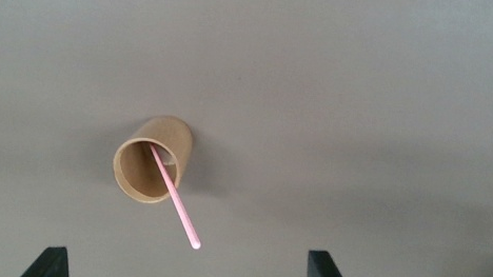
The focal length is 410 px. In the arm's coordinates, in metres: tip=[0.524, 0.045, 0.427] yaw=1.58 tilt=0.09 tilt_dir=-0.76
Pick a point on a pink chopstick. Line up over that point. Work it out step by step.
Pink chopstick: pixel (191, 233)
Where the gripper would land: (225, 99)
Error right in the picture ≈ -0.030 m
Error up in the picture ≈ -0.110 m
Picture right, in the arm's axes = (cos(yaw), sin(yaw)) = (cos(1.58), sin(1.58)) = (-0.009, 1.000)
Picture up, in the arm's axes = (-sin(yaw), cos(yaw)) = (-1.000, -0.009)
Move = error right · picture right + error up · picture up = -0.030 · (-0.009, 1.000) + (-0.110) · (-1.000, -0.009) = (0.110, -0.029) m
Goal = tip + move = (0.524, 0.045) + (0.110, -0.029) = (0.634, 0.016) m
Length of the move = √(0.110² + (-0.029)²) = 0.114 m
Lined up before moving (within 0.02 m)? 0.114 ≥ 0.02, so no
